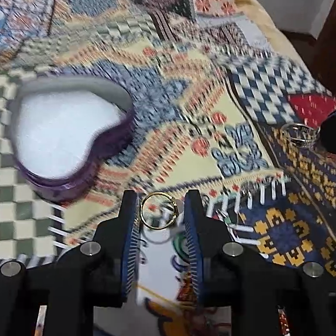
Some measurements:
> Would you say the heart-shaped tin seen at 70,137 or the spot at 261,81 is farther from the camera?
I think the spot at 261,81.
> What's the depth of the spot at 151,187 in this frame? Report lengths in millimetres. No need to be exact.
I'd estimate 163mm.
> camera to the spot at 129,192 distance pls
Report lengths in millimetres. No need to be exact.
About 119mm.
> What is the true 3D distance from the heart-shaped tin seen at 70,137 to the spot at 65,43? Report lengths in millimetres. No need to be exact.
Approximately 226mm.
> What's the depth of the spot at 2,199 in this frame? Report lengths in millimetres. No need to be exact.
Its depth is about 167mm.
